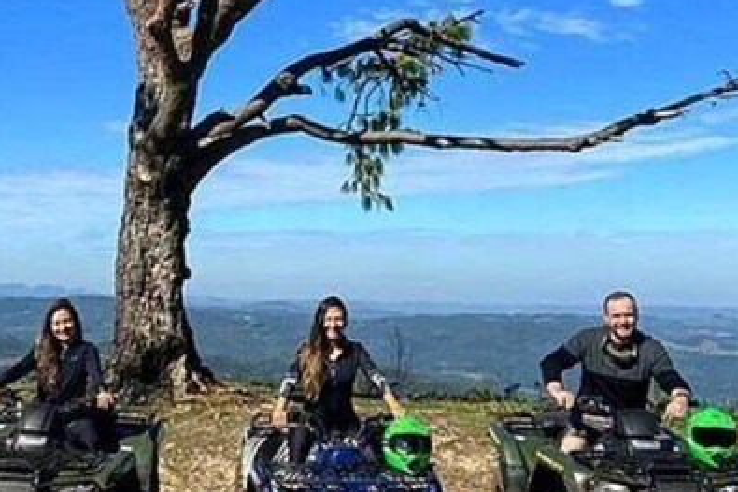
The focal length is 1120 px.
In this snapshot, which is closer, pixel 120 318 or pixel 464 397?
pixel 120 318

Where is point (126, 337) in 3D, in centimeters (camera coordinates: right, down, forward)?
(-263, 100, 1198)

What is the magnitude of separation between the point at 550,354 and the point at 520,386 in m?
1.86

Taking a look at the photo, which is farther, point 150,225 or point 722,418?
point 150,225

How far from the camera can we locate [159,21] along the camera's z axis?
10688mm

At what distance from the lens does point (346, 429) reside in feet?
22.8

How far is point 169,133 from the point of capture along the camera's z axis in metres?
11.7

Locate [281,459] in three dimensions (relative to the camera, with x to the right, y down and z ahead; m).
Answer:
(-0.52, 1.23, 6.53)

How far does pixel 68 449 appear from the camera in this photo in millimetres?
5936

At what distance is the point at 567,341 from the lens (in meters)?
7.16

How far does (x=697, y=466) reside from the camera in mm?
5949

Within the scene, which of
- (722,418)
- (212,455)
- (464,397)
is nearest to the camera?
(722,418)

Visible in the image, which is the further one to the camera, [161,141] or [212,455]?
[161,141]

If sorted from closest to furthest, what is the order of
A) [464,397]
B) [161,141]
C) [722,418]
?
[722,418] → [161,141] → [464,397]

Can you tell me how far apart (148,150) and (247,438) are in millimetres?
5627

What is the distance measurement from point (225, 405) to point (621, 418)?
598 cm

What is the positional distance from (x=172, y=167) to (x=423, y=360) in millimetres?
66856

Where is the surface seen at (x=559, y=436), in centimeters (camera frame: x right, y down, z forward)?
(110, 112, 687)

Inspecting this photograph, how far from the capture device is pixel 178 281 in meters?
12.0

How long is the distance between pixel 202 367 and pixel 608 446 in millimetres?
6921

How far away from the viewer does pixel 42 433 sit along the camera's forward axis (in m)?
5.82

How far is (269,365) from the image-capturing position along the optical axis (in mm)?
43110

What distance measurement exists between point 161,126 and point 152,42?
38.1 inches
